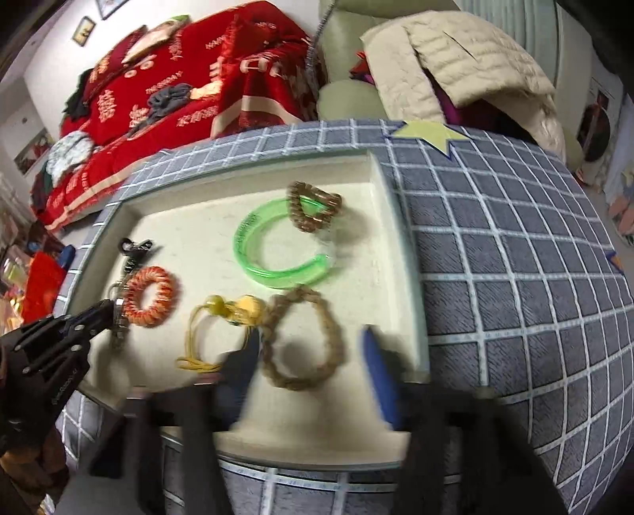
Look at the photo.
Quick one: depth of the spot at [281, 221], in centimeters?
19.1
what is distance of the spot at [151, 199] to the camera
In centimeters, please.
22.4
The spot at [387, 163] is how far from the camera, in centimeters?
21.9
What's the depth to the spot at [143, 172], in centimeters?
32.3
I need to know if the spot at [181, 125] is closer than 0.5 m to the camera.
no
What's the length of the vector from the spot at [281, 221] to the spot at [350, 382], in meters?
0.130
